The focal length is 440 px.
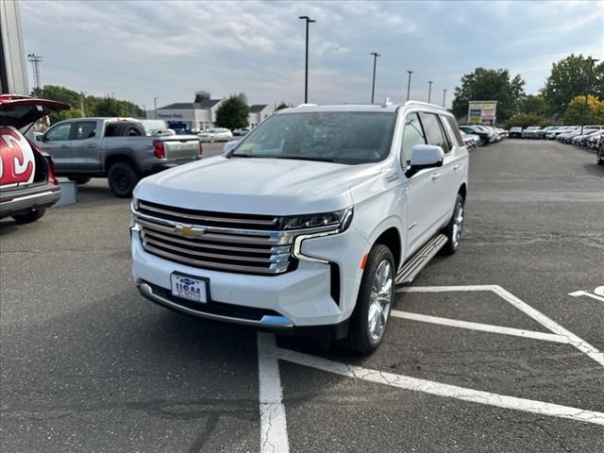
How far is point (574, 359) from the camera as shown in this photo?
3338 mm

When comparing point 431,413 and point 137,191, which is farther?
point 137,191

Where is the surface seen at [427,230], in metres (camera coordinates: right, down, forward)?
(1.31, 0.04, 4.61)

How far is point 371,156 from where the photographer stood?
3664 millimetres

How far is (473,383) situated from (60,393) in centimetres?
275

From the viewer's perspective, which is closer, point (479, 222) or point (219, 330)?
point (219, 330)

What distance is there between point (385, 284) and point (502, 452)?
1358 mm

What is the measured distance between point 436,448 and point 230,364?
1508mm

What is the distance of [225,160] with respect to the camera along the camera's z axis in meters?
3.92

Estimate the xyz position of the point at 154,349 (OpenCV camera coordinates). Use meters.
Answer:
(-1.15, 0.96, 3.46)

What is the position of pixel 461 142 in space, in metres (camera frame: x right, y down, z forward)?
(2.23, -1.17, 6.24)

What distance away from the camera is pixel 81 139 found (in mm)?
11164

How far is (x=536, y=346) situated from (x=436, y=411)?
131 cm

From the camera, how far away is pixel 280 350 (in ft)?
11.3

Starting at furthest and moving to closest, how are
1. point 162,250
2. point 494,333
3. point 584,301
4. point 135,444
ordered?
point 584,301 > point 494,333 > point 162,250 > point 135,444

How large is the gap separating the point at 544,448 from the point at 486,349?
1.10 m

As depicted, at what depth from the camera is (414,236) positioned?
13.4 feet

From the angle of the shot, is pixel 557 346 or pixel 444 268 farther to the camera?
pixel 444 268

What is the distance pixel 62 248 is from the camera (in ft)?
20.5

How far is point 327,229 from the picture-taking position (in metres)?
2.68

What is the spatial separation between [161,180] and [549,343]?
3.29 metres

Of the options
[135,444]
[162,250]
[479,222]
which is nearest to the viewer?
[135,444]

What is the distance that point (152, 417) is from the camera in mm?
2654
